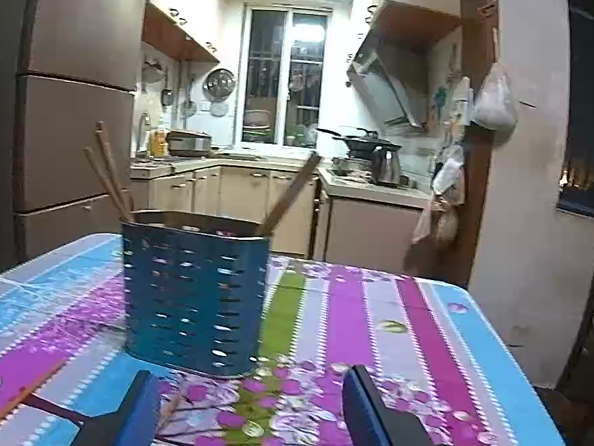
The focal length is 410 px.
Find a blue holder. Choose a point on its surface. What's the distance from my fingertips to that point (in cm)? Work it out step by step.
Where the fingertips would meet: at (256, 392), depth ≈ 12.9 cm
Blue holder: at (195, 273), depth ≈ 36.4 cm
Ahead = object depth - fingertip depth = 36.4 - 12.9 = 23.5 cm
Right of the fingertips ≈ -5.2 cm
Down from the fingertips ≈ -4.2 cm
Distance = √(ahead² + right² + down²) = √(23.5² + (-5.2)² + (-4.2)²) = 24.4 cm
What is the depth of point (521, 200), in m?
1.339
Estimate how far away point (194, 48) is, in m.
2.736
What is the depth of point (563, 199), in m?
1.334
